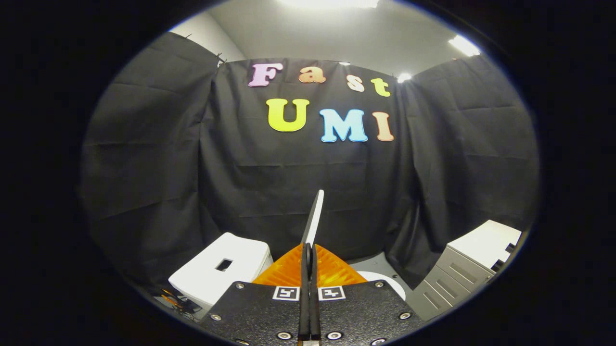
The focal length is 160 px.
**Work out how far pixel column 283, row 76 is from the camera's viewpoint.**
103.1 cm

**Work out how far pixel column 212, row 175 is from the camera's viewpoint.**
87.1 cm

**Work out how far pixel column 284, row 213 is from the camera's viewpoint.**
102.9 cm

